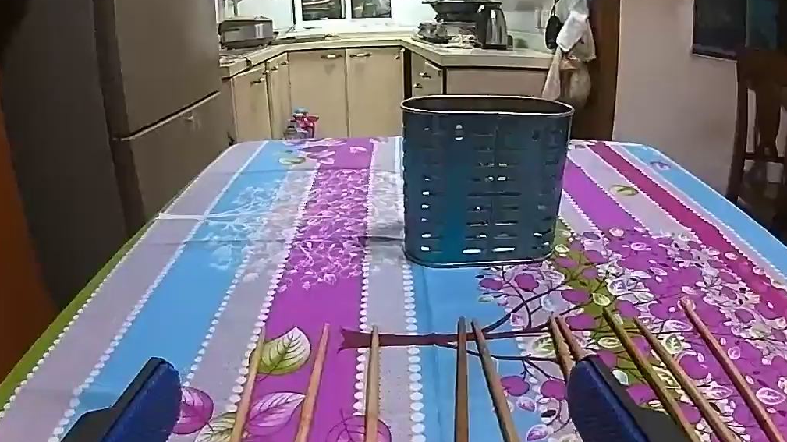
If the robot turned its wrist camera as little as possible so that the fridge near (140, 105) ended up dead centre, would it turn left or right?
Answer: left
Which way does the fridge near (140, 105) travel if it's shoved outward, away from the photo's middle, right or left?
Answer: left
